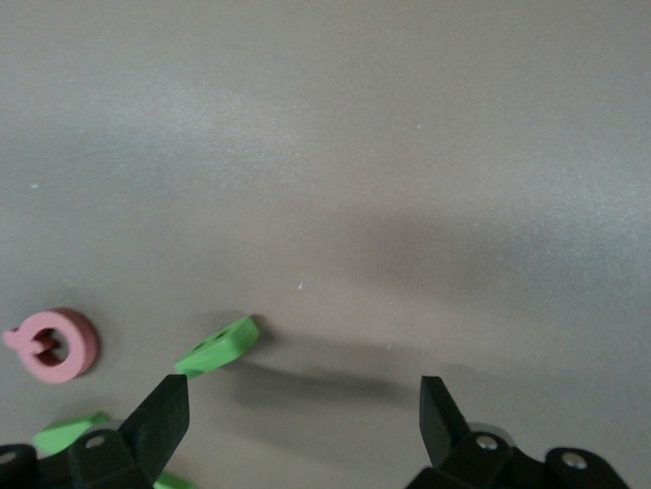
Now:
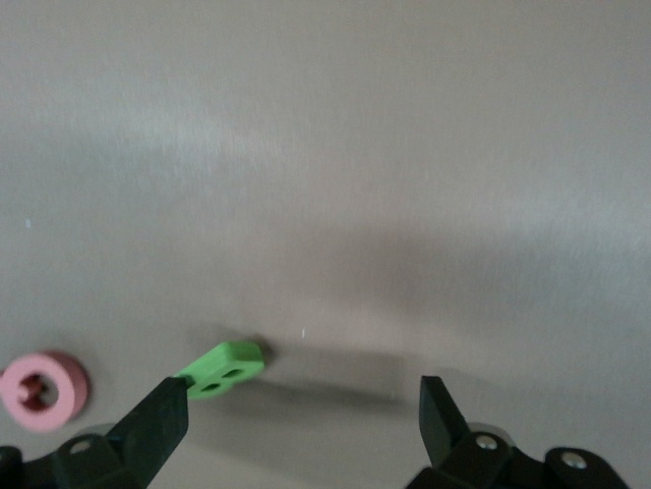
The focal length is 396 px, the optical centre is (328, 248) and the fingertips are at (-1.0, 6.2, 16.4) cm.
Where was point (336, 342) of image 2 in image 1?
[336, 324]
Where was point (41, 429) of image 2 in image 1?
[53, 381]
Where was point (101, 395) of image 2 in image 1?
[110, 352]
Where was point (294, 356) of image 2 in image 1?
[295, 336]
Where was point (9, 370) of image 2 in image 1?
[23, 326]
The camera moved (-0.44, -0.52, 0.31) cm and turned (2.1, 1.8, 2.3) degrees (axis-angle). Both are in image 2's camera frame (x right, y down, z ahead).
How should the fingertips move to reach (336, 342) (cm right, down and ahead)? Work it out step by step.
Match in image 1: (336, 324)
Lens distortion: small
Corrected for the turn = (336, 324) rotated by (-2.1, -1.8, -2.3) degrees = (327, 339)
Parallax in x = 327 − 336 = -9 px, too small to triangulate
Depth ≈ 16.0 cm
Right of the camera = (x − centre x) × depth / focal length = (336 − 328) × 16.0 / 396 = 0.3 cm
Down from the camera = (y − centre y) × depth / focal length = (342 − 248) × 16.0 / 396 = 3.8 cm
Offset = (right, down, depth) − fingertips = (0.3, 3.8, 16.0) − (-1.0, 6.2, 16.4) = (1.3, -2.4, -0.4) cm
If I closed now, would that point be between the fingertips? no
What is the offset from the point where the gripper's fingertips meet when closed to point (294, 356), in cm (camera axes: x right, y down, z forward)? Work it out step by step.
Match in image 1: (295, 336)
Lens distortion: small
Corrected for the turn = (295, 336) rotated by (-2.1, -1.8, -2.3) degrees = (286, 353)
Parallax in x = 286 − 294 = -8 px, too small to triangulate
Depth ≈ 16.1 cm
Right of the camera = (x − centre x) × depth / focal length = (294 − 328) × 16.1 / 396 = -1.4 cm
Down from the camera = (y − centre y) × depth / focal length = (356 − 248) × 16.1 / 396 = 4.4 cm
Offset = (right, down, depth) − fingertips = (-1.4, 4.4, 16.1) − (-1.0, 6.2, 16.4) = (-0.4, -1.8, -0.3) cm
If I closed now, would that point be between the fingertips? no
